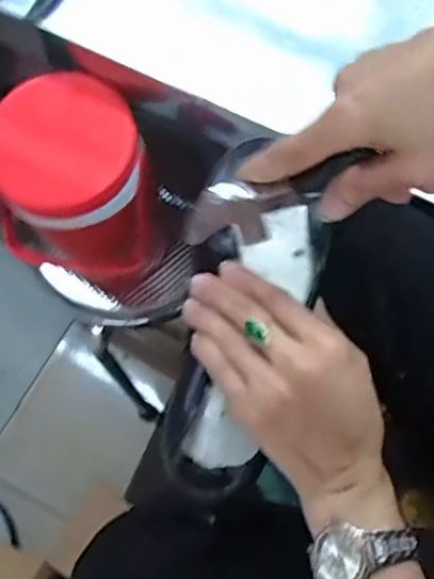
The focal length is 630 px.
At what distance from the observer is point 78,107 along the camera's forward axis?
611 mm

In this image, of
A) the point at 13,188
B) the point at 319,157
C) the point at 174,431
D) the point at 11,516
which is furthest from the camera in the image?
the point at 11,516

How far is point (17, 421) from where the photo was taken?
128.5 centimetres

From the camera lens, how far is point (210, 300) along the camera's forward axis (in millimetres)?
376

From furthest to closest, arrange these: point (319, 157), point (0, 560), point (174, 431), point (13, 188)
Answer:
point (0, 560) → point (13, 188) → point (174, 431) → point (319, 157)

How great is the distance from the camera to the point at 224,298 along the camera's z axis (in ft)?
1.212

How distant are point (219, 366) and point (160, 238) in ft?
1.706

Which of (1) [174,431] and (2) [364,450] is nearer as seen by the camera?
(2) [364,450]

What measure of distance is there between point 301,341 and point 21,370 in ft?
3.608

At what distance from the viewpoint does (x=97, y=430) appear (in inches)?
50.44

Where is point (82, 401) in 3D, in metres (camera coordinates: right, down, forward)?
(-0.270, 0.226, 1.298)

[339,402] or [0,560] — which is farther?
[0,560]

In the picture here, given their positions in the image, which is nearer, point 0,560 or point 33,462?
point 0,560

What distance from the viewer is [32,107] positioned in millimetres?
614

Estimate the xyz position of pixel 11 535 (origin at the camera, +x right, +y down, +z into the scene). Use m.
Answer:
(-0.374, 0.450, 1.184)

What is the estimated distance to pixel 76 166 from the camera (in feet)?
1.941

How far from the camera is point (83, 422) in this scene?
4.219ft

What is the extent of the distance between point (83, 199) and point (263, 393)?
325 mm

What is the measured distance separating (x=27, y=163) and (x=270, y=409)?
0.384 m

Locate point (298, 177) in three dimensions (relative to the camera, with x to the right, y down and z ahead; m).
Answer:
(0.043, -0.059, 0.333)

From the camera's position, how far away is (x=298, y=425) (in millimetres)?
322

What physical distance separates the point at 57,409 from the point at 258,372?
3.417 feet
